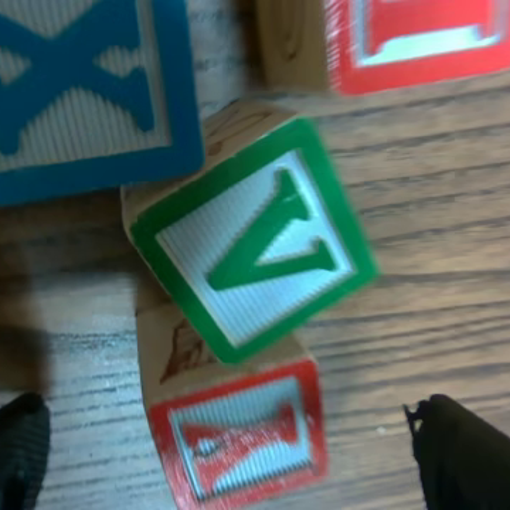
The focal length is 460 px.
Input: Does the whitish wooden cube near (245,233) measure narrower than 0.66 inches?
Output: Nope.
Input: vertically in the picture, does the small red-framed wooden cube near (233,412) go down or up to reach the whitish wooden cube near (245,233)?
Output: Up.
